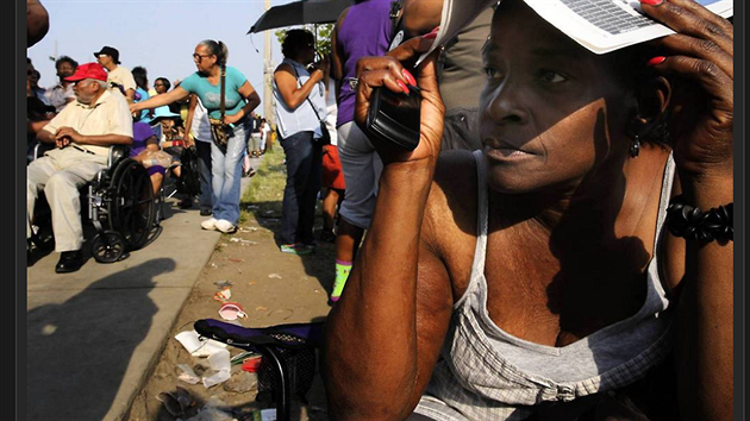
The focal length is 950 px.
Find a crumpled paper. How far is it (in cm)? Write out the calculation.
Position in the image: (210, 352)
Edges: (182, 332), (225, 381)
Size in pixels = √((225 - 182)² + (381 - 332)²) = 65 px
True size ≈ 20.0 cm
Depth = focal length × true size / size in pixels = 950 × 20.0 / 65 = 292.3 cm
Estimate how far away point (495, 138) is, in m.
1.824
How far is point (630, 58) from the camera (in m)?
1.791
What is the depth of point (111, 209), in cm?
382.8
